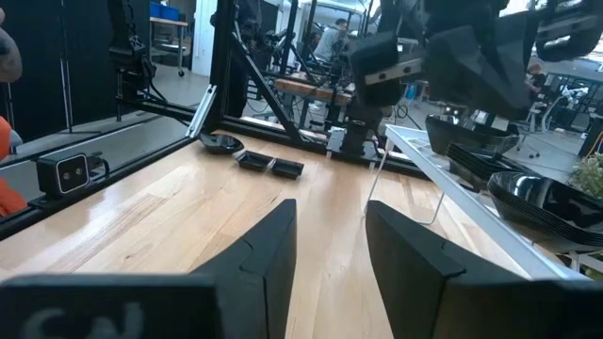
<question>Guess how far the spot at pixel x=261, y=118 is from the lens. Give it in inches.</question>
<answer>~34.7 inches.</answer>
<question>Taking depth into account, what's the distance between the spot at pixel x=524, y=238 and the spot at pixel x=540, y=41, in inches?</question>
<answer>~6.1 inches.</answer>
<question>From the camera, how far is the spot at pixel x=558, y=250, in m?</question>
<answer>~0.196 metres.</answer>
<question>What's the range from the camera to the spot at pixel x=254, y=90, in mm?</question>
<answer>~879 millimetres.</answer>
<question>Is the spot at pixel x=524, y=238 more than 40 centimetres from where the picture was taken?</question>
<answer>No.</answer>
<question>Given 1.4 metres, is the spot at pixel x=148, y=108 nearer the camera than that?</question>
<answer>Yes.</answer>
